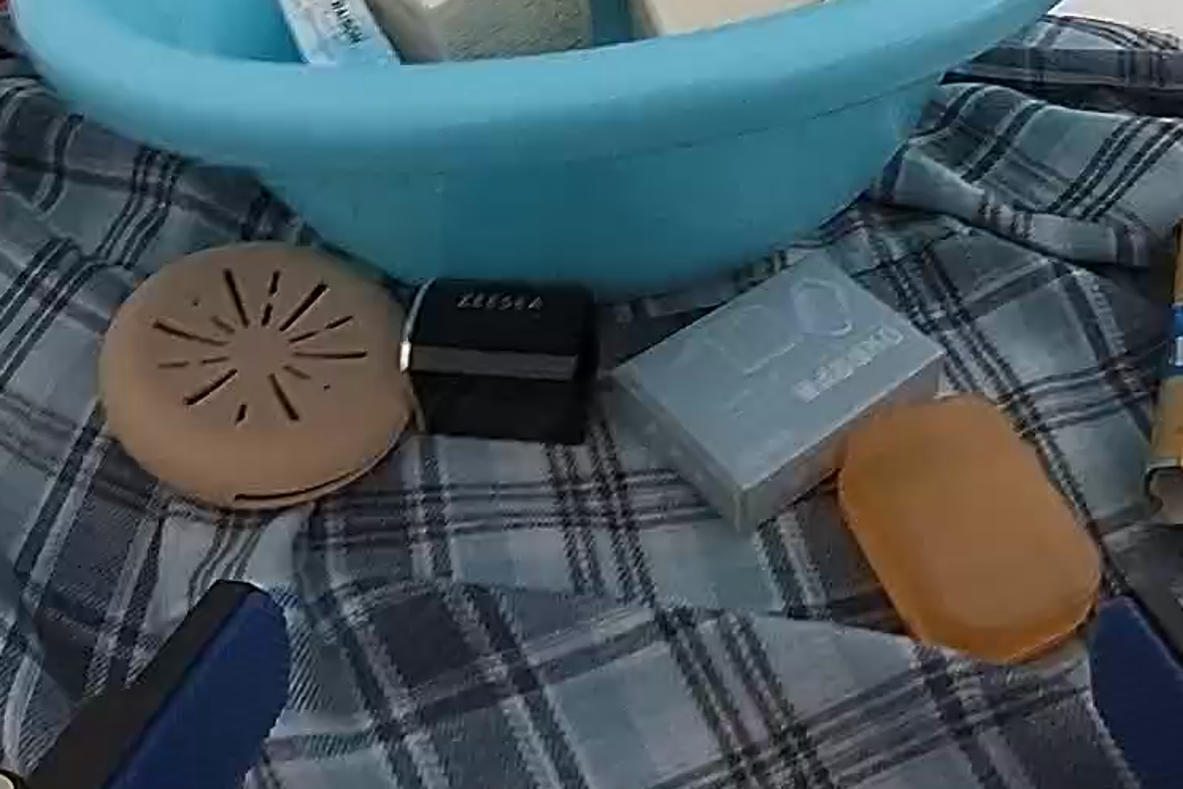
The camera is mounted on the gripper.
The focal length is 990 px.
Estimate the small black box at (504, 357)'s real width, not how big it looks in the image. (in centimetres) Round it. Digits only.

4

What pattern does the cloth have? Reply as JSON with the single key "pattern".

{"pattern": "plaid"}

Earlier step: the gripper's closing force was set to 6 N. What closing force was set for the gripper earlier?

The gripper's closing force was set to 6 N.

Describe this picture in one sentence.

Several small boxes and cases lie on a rumpled cloth in front of a blue plastic tub, with two dark blue gripper fingers at the lower edges.

